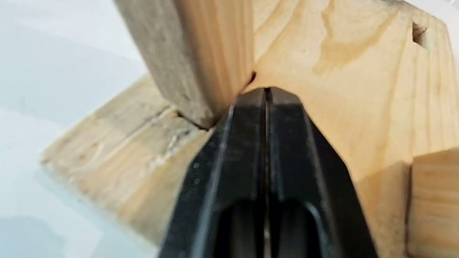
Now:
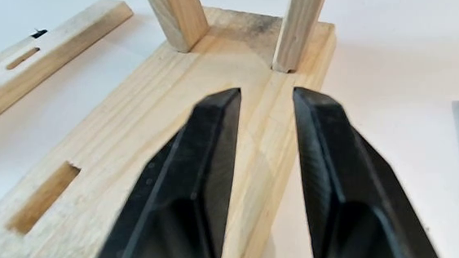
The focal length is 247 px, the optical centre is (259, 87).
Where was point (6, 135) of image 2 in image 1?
out of view
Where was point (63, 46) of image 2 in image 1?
out of view
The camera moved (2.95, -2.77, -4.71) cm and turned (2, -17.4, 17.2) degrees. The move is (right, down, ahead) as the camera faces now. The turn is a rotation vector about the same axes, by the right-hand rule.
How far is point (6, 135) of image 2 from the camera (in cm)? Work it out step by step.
Match in image 1: out of view, so can't triangulate
Depth ≈ 19.7 cm
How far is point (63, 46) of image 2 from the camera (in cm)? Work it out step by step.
Match in image 1: out of view, so can't triangulate
Depth ≈ 24.5 cm
